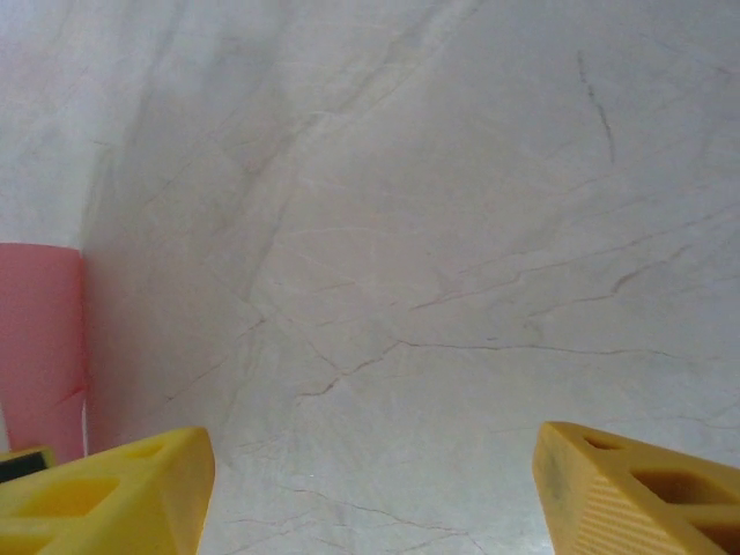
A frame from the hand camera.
The distance from the camera to point (x=417, y=26) is 8.0in.
The distance from the camera to point (x=317, y=354) is 9.1in.
The distance from the camera to point (x=527, y=39) is 7.1in.
The distance from the camera to point (x=132, y=316) is 12.0in.
The distance from the camera to point (x=404, y=343) is 8.2in.
The distance from the camera to point (x=213, y=516) is 10.6in.
The straight-line distance between point (x=417, y=26) and point (x=404, y=343) is 5.7in.
From point (x=694, y=472) to point (x=213, y=516) it is 10.6in.
